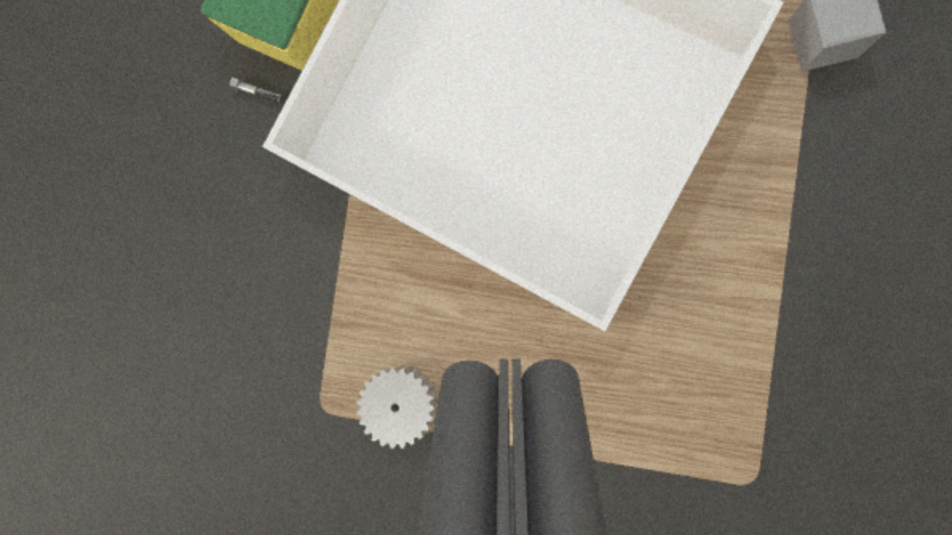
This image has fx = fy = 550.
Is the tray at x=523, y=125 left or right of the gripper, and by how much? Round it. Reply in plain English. Probably 0.01 m to the right.
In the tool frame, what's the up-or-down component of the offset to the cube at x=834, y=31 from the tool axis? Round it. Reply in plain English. Around 0.04 m up, I think.
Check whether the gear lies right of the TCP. no
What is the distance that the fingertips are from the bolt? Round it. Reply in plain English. It measures 0.36 m.
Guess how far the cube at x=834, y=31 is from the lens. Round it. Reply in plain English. The camera is 0.31 m from the cube at x=834, y=31.
